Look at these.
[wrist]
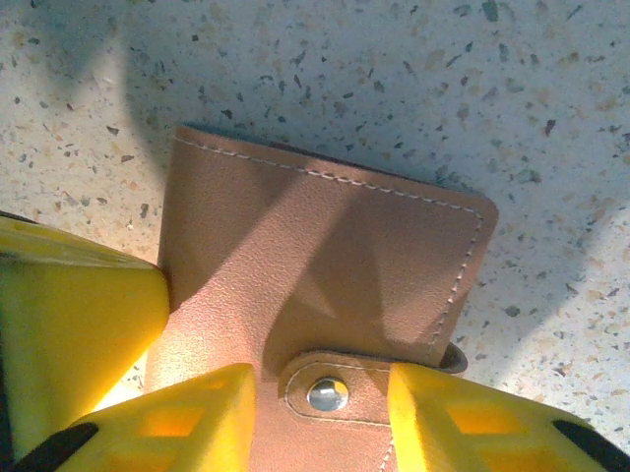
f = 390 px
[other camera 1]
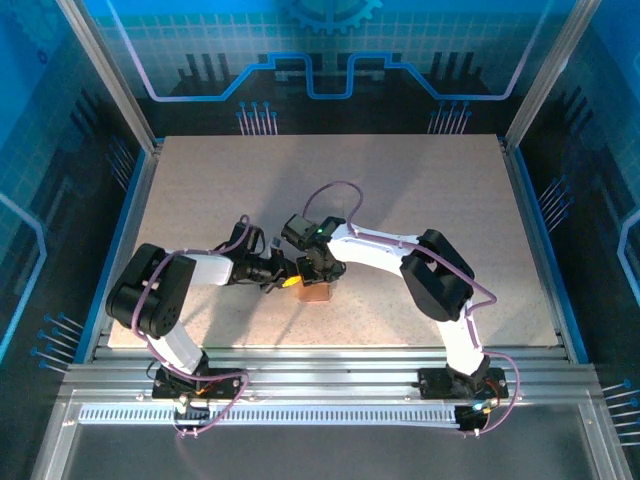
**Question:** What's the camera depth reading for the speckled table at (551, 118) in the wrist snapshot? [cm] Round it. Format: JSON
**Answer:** {"estimate_cm": 9}

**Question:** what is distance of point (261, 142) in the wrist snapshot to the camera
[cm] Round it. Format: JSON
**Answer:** {"estimate_cm": 10}

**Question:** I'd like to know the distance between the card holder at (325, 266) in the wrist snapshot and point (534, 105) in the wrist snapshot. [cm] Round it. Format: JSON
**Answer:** {"estimate_cm": 6}

